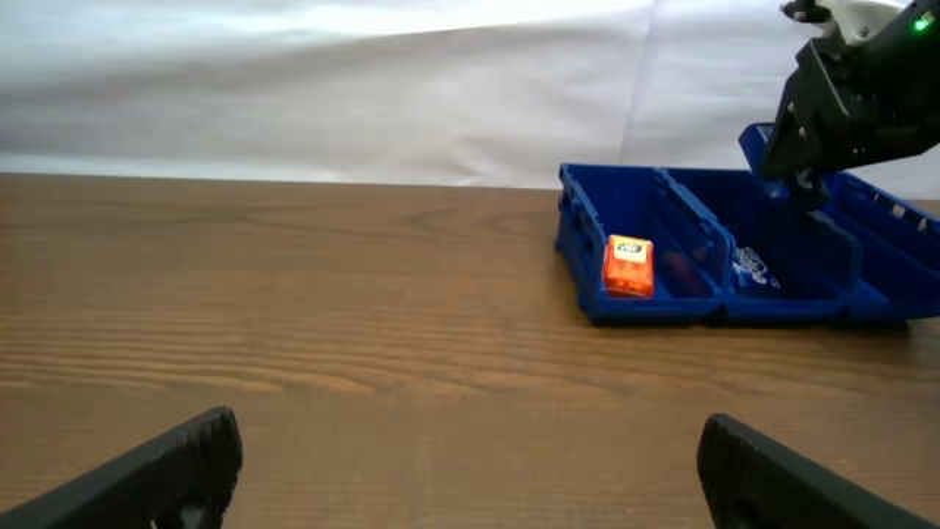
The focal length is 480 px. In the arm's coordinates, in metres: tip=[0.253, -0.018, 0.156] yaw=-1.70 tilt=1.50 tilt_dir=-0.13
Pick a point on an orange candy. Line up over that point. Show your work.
Orange candy: pixel (627, 256)
Where the gripper would land: below the image
Error right in the image ≈ 0.126 m
Error up in the image ≈ 0.286 m
Image right, in the arm's axes = (cos(yaw), sin(yaw)) = (cos(-1.70), sin(-1.70)) = (-0.129, -0.992)
Image up, in the arm's axes = (-sin(yaw), cos(yaw)) = (0.992, -0.129)
Move = error right * image right + error up * image up = 0.126 * (-0.129, -0.992) + 0.286 * (0.992, -0.129) = (0.267, -0.162) m
Target = tip + move = (0.253, -0.018) + (0.267, -0.162) = (0.520, -0.180) m
Length of the move = sqrt(0.267^2 + (-0.162)^2) = 0.312 m
Lined up before moving (within 0.02 m)? 0.312 >= 0.02, so no
